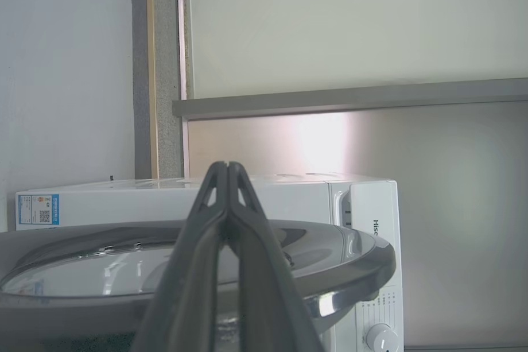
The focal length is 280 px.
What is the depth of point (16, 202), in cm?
63.1
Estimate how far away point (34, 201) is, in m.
0.620
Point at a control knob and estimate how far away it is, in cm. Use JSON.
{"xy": [381, 336], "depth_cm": 47.3}
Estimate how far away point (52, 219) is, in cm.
60.9
